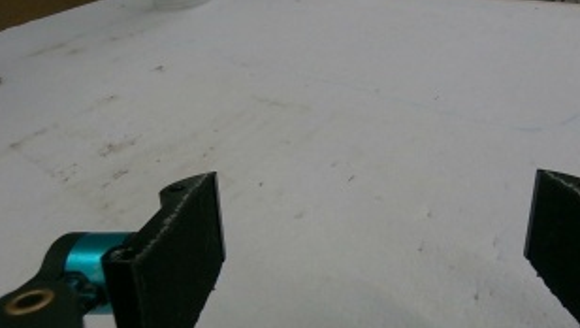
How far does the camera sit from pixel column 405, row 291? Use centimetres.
14.0 centimetres
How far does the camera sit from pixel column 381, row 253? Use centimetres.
15.6 centimetres
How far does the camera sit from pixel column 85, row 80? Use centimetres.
35.4 centimetres
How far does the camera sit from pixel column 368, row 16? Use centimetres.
37.6 centimetres
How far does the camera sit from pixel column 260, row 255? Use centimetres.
16.7 centimetres
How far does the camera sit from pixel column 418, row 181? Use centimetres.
18.4 centimetres
